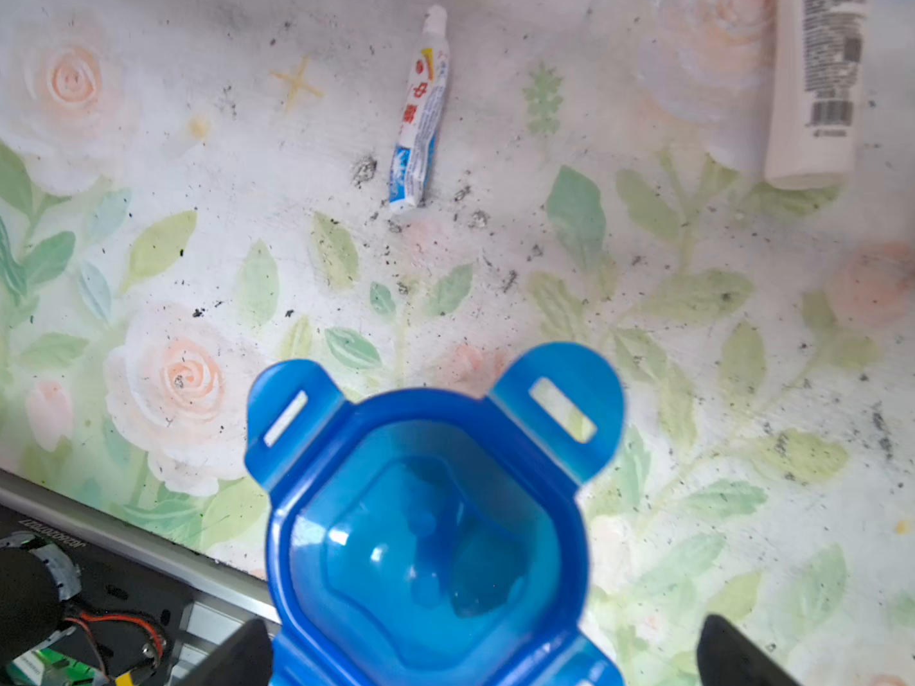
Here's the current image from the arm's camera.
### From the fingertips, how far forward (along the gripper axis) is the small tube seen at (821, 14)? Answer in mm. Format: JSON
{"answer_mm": 197}

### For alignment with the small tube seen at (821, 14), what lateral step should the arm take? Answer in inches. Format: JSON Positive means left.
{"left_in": -6.3}

